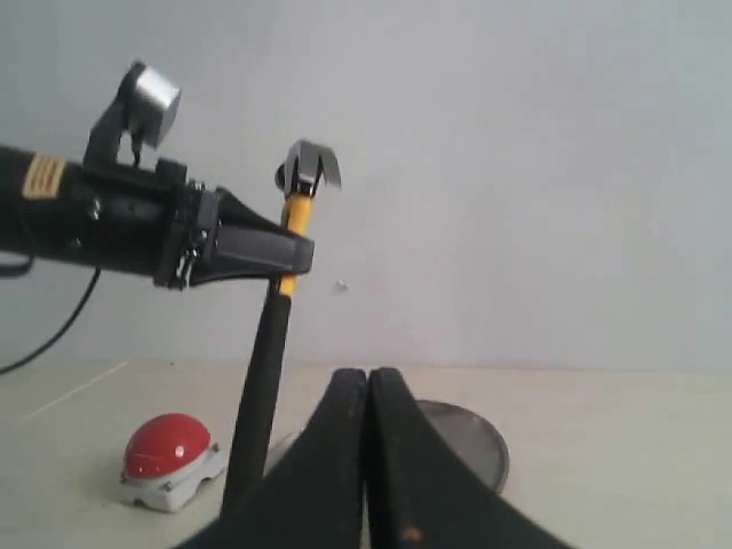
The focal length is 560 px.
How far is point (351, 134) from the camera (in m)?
0.725
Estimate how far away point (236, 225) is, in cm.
35.2
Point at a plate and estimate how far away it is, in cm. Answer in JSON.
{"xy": [475, 440], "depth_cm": 56.9}
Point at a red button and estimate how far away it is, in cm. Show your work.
Location: (167, 444)
Endpoints: (137, 430), (193, 497)
Size in the image = sqrt((193 - 137)^2 + (497 - 430)^2) = 87 px
True size: about 9.2 cm
Depth = focal length * true size / size in the image = 560 * 9.2 / 87 = 59.2 cm
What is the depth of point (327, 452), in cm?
8.3
